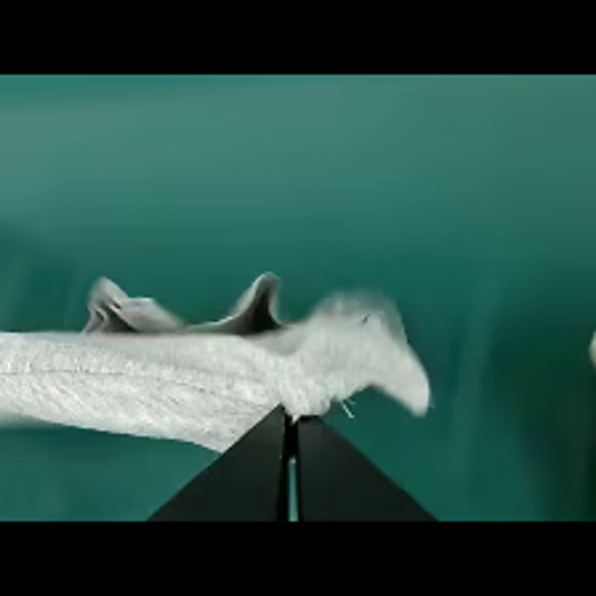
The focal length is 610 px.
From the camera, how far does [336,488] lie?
0.115m

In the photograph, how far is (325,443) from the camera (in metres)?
0.138

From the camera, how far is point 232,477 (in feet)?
0.393

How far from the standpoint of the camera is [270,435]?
142 millimetres

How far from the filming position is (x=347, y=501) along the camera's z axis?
109 millimetres

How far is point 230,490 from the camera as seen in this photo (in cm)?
11.4
